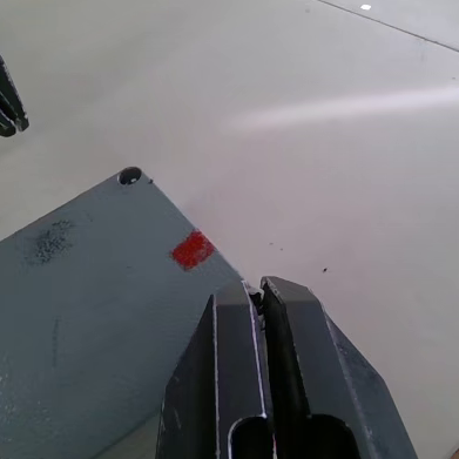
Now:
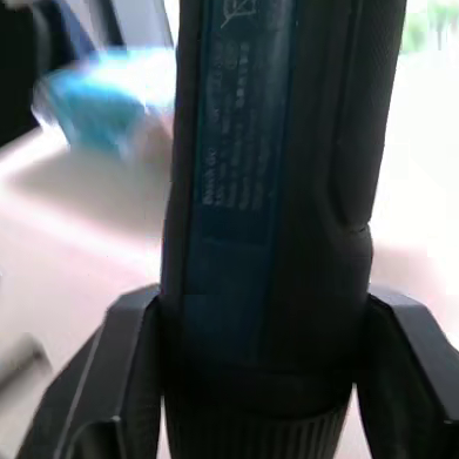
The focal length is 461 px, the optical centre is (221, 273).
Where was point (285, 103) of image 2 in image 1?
moved
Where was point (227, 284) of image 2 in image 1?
moved
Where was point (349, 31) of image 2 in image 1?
moved
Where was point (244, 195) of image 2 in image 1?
moved
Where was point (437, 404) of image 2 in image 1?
on the gripper
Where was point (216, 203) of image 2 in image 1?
moved
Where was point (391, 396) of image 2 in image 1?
on the gripper
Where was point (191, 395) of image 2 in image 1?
on the gripper
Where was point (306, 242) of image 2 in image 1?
moved
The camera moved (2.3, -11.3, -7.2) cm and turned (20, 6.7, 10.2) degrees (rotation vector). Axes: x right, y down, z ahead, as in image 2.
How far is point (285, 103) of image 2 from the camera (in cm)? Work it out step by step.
Same point in image 1: it moved, so can't triangulate
Depth by eye: about 6.4 cm
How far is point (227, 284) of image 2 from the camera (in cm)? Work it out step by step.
Same point in image 1: it moved, so can't triangulate
Depth by eye: about 7.2 cm
